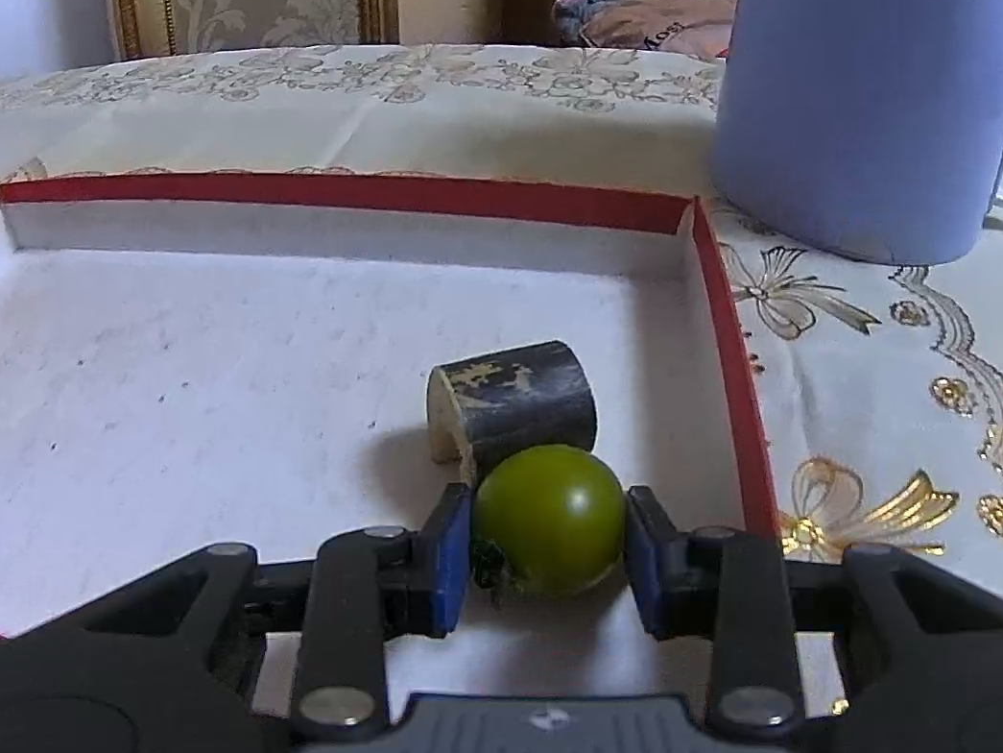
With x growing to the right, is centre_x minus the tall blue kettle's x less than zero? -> Yes.
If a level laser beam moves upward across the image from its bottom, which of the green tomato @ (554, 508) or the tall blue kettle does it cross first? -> The green tomato.
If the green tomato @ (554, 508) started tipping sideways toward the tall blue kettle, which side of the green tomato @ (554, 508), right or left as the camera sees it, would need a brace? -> Right.
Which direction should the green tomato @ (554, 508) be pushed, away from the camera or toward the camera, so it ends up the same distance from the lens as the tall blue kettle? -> Away from the camera.
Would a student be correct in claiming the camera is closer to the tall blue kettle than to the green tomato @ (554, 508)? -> No.
